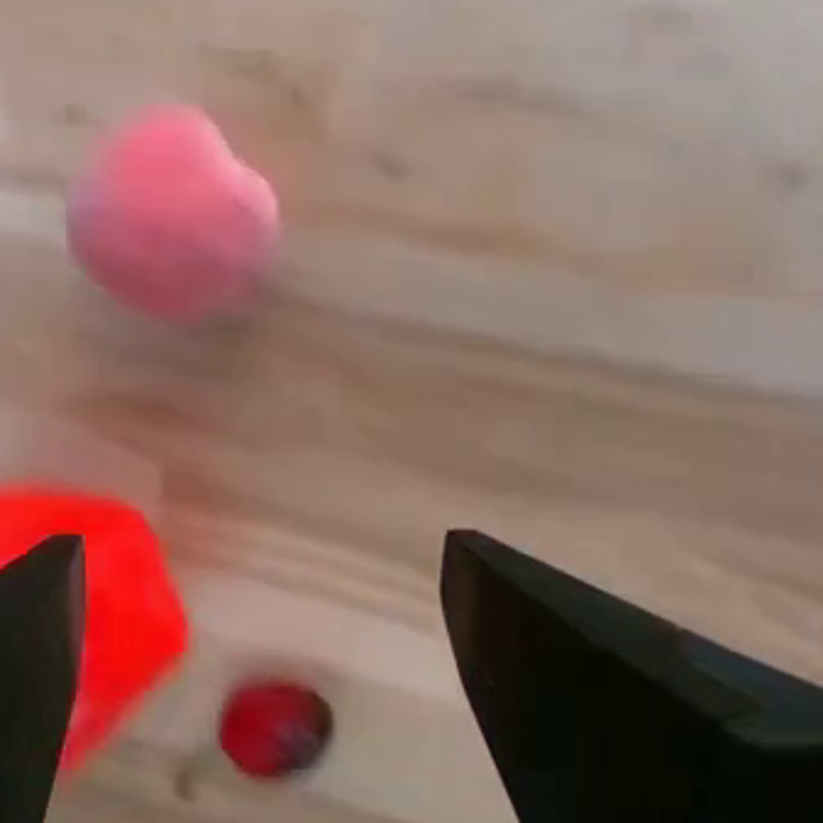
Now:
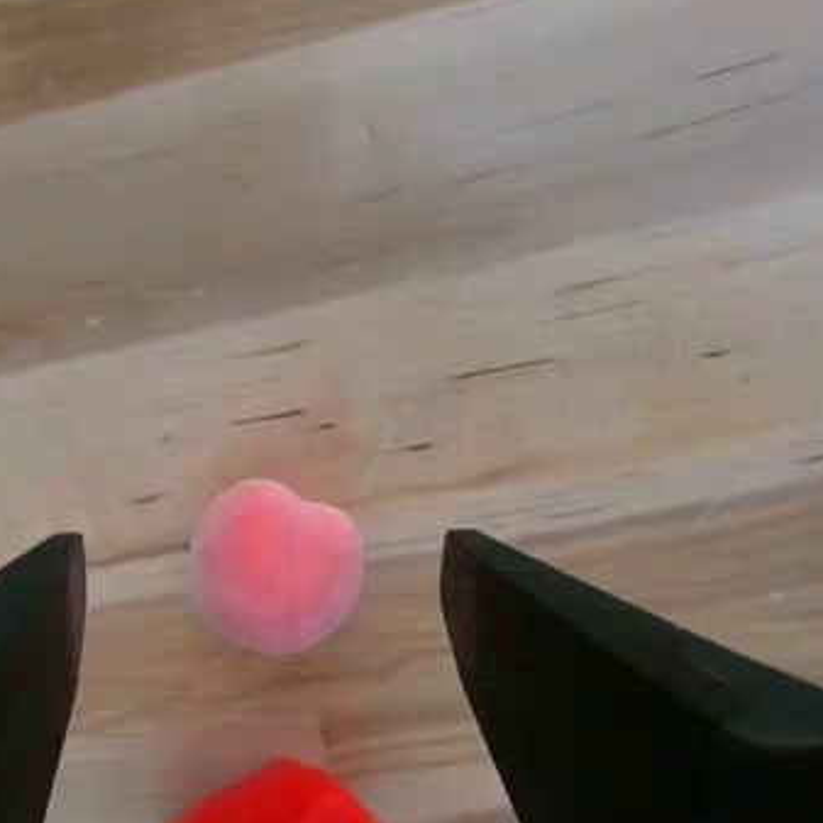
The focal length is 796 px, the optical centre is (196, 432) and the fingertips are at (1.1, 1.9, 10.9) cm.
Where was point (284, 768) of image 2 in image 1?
[111, 506]
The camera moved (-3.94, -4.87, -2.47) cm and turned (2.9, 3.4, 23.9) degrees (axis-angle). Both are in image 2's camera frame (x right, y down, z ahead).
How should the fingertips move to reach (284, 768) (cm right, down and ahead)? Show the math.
Match in image 1: (111, 506)
Lens distortion: small
With the camera's turn undone = (111, 506) rotated by (-2.9, -3.4, -23.9) degrees = (110, 585)
Shift in y = 585 − 768 = -183 px
Pixels from centre = 585 − 432 = 153 px
Depth = (focal length × move down − pixels from centre × move ahead) / shift = (796 × (-4.87) − 153 × (-2.47)) / (-183) = (-3876.52 − (-377.91)) / (-183) = -3498.61 / (-183) = 19.1 cm
Right of the camera = (x − centre x) × depth / focal length = (284 − 196) × 19.1 / 796 = 2.1 cm
Down from the camera = (y − centre y) × depth / focal length = (768 − 432) × 19.1 / 796 = 8.1 cm
From the fingertips = (right, down, depth) − fingertips = (2.1, 8.1, 19.1) − (1.1, 1.9, 10.9) = (1.0, 6.2, 8.2) cm
Is that point where the fingertips would close? no
